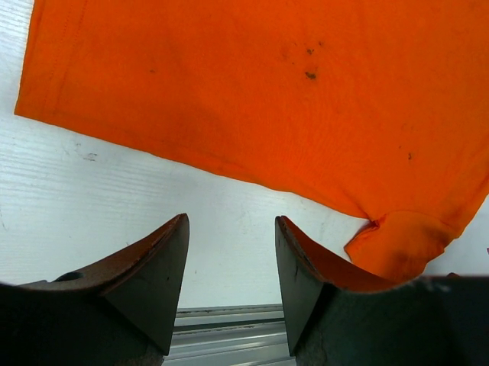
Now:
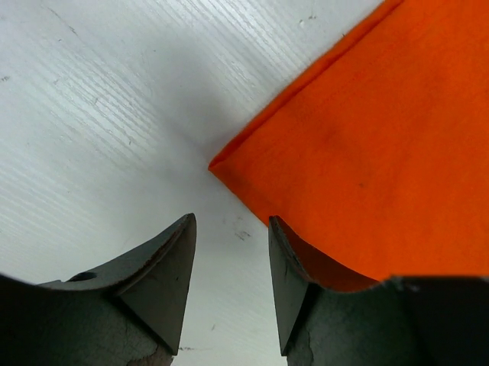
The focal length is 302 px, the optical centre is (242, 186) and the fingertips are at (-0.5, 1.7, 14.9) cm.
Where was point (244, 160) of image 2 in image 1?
[41, 93]
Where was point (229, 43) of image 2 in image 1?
out of view
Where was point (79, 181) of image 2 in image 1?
out of view
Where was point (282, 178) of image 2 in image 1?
[83, 95]
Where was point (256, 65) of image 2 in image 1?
out of view
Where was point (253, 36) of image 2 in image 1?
out of view
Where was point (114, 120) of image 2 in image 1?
out of view
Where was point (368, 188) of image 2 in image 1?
[160, 71]
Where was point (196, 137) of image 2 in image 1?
out of view
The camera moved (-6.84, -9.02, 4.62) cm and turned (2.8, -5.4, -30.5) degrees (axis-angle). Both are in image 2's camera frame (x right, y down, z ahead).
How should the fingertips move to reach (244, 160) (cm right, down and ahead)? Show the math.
In image 1: (41, 93)
Lens distortion: small
Corrected for the turn = (41, 93) rotated by (-2.8, 5.4, 30.5) degrees = (147, 36)
Parallax in y = 36 − 160 = -124 px
Pixels from centre = 36 − 186 = -150 px
Depth = (focal length × move down − pixels from centre × move ahead) ÷ parallax = (302 × (-9.02) − (-150) × 4.62) ÷ (-124) = (-2724.04 − (-693)) ÷ (-124) = -2031.04 ÷ (-124) = 16.4 cm
Right of the camera = (x − centre x) × depth ÷ focal length = (244 − 242) × 16.4 ÷ 302 = 0.1 cm
Down from the camera = (y − centre y) × depth ÷ focal length = (160 − 186) × 16.4 ÷ 302 = -1.4 cm
Offset = (right, down, depth) − fingertips = (0.1, -1.4, 16.4) − (-0.5, 1.7, 14.9) = (0.6, -3.1, 1.5) cm
Is that point where the fingertips would close? no
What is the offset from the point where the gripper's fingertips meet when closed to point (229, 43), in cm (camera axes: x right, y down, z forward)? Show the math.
In image 1: out of view, so can't triangulate
Estimated depth ≈ 13.9 cm
Right of the camera = (x − centre x) × depth ÷ focal length = (229 − 242) × 13.9 ÷ 302 = -0.6 cm
Down from the camera = (y − centre y) × depth ÷ focal length = (43 − 186) × 13.9 ÷ 302 = -6.6 cm
Offset = (right, down, depth) − fingertips = (-0.6, -6.6, 13.9) − (-0.5, 1.7, 14.9) = (-0.1, -8.3, -1.0) cm
Is that point where the fingertips would close? no
